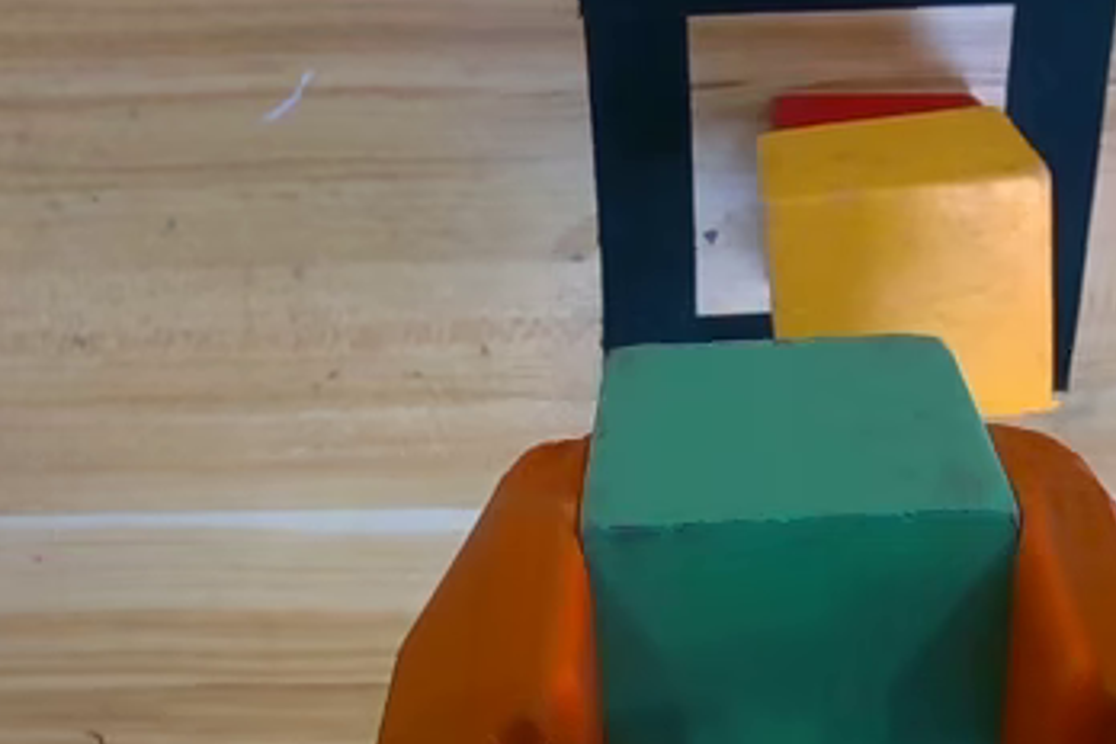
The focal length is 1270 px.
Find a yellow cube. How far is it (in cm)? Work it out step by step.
Location: (899, 222)
Opposite edges: (769, 281), (1050, 255)
Size in the image = sqrt((1050 - 769)^2 + (281 - 255)^2) = 282 px
Actual size ≈ 4.0 cm
Distance from the camera = focal length * actual size / size in the image = 1270 * 4.0 / 282 = 18.0 cm
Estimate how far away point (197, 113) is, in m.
0.249
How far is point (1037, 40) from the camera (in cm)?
24.3
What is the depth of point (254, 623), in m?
0.306
